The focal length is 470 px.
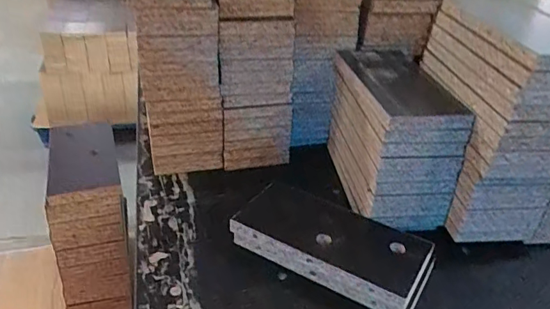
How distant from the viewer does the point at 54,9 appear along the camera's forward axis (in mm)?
1884

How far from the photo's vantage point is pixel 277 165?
678 millimetres

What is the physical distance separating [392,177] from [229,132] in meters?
0.234

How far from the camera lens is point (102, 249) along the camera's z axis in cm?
66.2

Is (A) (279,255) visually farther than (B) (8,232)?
No

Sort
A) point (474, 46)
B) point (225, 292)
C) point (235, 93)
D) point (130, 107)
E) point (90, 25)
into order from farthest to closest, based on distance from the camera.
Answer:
point (130, 107)
point (90, 25)
point (235, 93)
point (474, 46)
point (225, 292)

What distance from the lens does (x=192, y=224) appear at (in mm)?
553

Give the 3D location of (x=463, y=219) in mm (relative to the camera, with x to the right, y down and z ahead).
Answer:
(204, 71, 511)

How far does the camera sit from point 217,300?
45.1 centimetres

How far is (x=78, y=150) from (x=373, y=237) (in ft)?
1.519

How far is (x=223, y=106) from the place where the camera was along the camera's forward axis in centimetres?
62.3

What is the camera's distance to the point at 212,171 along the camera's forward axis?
0.654 meters

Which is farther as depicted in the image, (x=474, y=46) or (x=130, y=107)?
(x=130, y=107)

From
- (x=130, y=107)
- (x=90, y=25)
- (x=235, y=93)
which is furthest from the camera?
(x=130, y=107)

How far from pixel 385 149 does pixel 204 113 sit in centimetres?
24.3

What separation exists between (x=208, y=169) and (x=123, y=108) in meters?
1.812

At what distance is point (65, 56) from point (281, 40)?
153.3 cm

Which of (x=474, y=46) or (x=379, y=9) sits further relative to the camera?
(x=379, y=9)

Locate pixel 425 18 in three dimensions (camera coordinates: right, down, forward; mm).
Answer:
(218, -198, 685)

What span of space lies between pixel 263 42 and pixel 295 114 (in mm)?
112

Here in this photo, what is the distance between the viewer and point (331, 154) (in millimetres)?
711

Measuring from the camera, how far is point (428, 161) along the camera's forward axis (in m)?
0.503

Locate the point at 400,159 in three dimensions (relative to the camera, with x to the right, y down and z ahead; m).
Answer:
(0.132, 0.005, 0.498)
